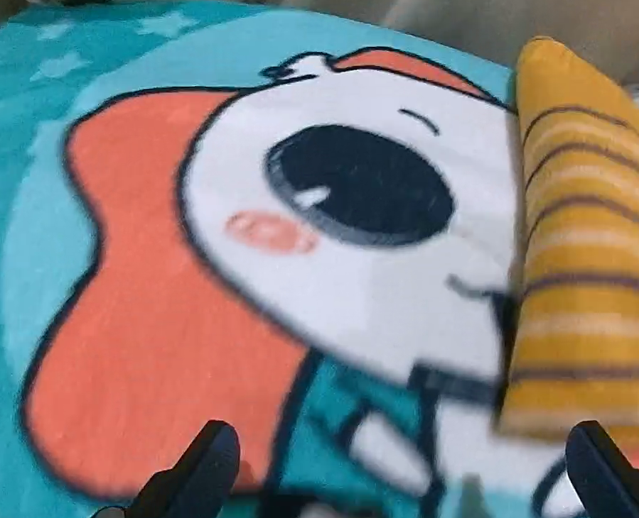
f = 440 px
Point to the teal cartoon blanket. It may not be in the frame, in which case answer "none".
(136,251)
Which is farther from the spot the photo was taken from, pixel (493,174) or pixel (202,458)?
Pixel (493,174).
